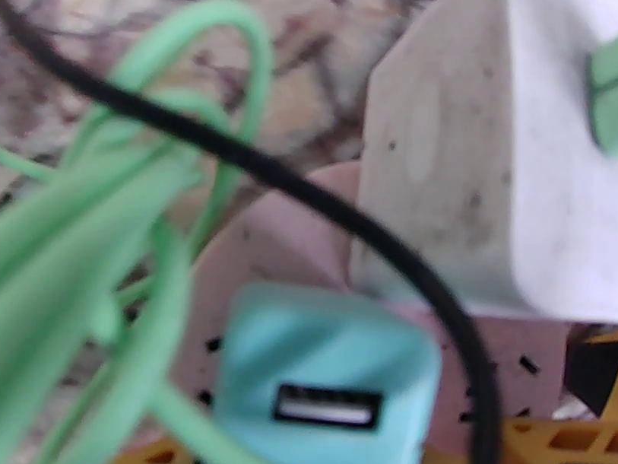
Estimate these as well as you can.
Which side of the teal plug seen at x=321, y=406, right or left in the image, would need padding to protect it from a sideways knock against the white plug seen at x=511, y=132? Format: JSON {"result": "right"}
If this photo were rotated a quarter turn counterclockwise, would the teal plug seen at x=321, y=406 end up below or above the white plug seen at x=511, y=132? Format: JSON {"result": "below"}
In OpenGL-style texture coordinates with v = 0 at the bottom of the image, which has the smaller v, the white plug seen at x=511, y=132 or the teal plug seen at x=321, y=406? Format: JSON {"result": "the teal plug"}
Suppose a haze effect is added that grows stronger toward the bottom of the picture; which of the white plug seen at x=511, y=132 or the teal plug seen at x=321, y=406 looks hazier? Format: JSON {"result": "the teal plug"}
